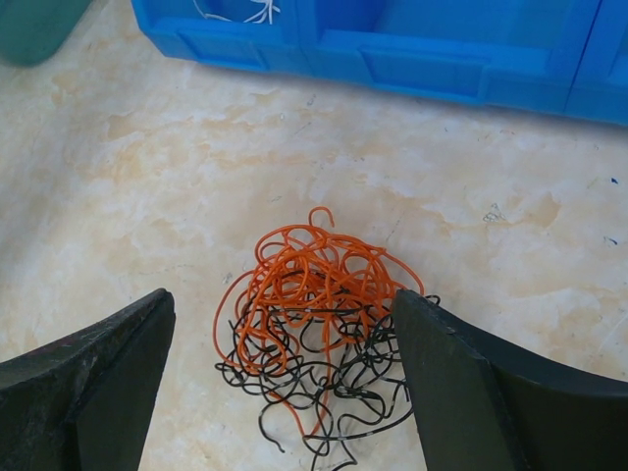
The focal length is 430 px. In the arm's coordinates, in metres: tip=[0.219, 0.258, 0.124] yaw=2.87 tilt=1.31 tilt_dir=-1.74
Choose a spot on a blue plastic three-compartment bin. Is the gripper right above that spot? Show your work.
Blue plastic three-compartment bin: pixel (595, 59)
Where the gripper would land: (359, 348)
Gap right in the image ≈ 0.130 m
Gap up in the image ≈ 0.107 m
Image right, in the arm's axes = (cos(yaw), sin(yaw)) = (cos(2.87), sin(2.87)) = (-0.963, 0.268)
Image up, in the arm's axes = (-sin(yaw), cos(yaw)) = (-0.268, -0.963)
Move = gap right × image right + gap up × image up = 0.130 × (-0.963, 0.268) + 0.107 × (-0.268, -0.963) = (-0.154, -0.068) m
New position = tip + move = (0.219, 0.258) + (-0.154, -0.068) = (0.065, 0.190) m
Length of the move = √((-0.154)² + (-0.068)²) = 0.168 m
Lined up (within 0.02 m)? 0.168 ≥ 0.02, so no
